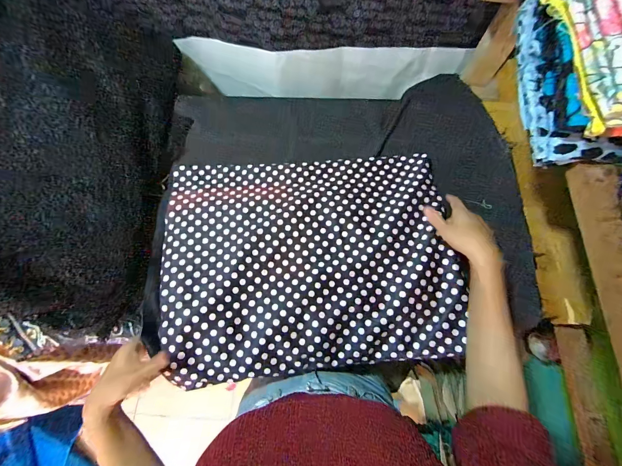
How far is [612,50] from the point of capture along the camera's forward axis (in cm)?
25.0

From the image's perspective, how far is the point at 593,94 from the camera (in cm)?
26.3

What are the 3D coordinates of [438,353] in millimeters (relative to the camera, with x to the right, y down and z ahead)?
(197, 186, 432)

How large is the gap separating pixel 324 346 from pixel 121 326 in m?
0.325

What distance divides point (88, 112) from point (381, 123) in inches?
20.38

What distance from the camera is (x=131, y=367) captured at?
1.261 feet

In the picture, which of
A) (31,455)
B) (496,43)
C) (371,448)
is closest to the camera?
(371,448)

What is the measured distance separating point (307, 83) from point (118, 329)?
2.315 ft

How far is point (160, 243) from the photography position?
487 mm

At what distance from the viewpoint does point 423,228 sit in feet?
1.566

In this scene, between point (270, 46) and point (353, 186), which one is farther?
point (270, 46)

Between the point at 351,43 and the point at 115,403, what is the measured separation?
80.6 centimetres

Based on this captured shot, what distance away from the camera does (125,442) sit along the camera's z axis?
364 mm

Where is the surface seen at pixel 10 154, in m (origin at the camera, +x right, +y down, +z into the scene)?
(-0.434, -0.113, 0.405)

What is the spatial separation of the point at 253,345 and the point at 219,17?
68.3cm

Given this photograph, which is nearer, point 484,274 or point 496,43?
point 484,274

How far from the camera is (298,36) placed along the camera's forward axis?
2.091 feet

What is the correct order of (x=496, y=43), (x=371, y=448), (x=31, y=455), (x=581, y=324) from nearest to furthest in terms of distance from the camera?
1. (x=371, y=448)
2. (x=581, y=324)
3. (x=496, y=43)
4. (x=31, y=455)

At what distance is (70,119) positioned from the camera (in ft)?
1.426

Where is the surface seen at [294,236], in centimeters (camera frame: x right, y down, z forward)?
(-2.9, 0.5, 48.9)

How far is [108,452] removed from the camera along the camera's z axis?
342 millimetres

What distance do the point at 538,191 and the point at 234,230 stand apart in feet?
1.821

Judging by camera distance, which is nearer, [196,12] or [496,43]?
[496,43]
